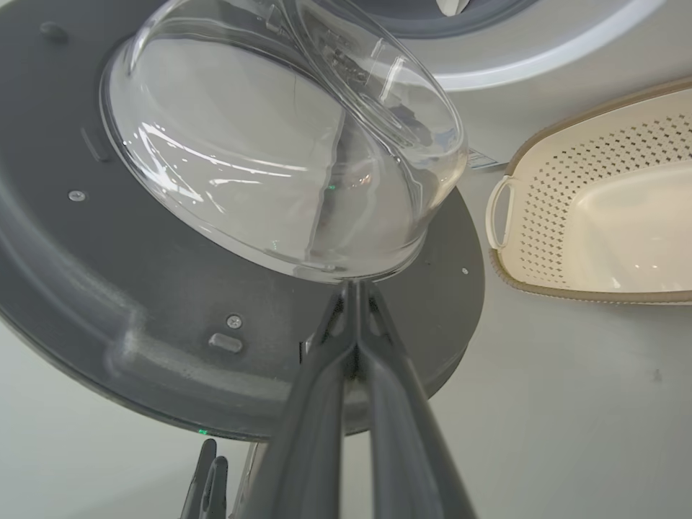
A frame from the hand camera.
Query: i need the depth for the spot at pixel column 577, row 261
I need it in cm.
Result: 49.5 centimeters.
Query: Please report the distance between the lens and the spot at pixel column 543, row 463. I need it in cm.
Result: 45.8 centimeters.
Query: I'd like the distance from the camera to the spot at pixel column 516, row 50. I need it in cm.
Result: 36.5 centimeters.
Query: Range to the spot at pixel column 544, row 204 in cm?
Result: 47.2 centimeters.
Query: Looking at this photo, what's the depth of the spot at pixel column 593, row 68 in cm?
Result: 33.8 centimeters.
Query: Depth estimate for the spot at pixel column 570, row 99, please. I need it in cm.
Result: 38.8 centimeters.
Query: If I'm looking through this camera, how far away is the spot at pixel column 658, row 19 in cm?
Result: 27.1 centimeters.
